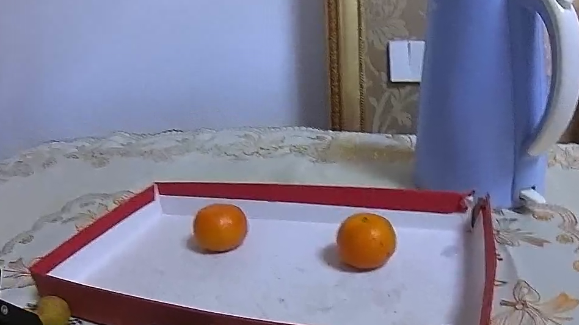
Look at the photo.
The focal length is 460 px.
If pixels are streamed from the bottom row upward, does the blue kettle arrive after the orange seen at <365, 236>? Yes
If the blue kettle and the orange seen at <365, 236> traded places, would the blue kettle end up to the right or left of the orange seen at <365, 236>? Left
If a tracker's offset is estimated x minus true x (rightward positive), and it put the estimate on the orange seen at <365, 236> when the truth was the blue kettle, is the offset positive or negative? Negative
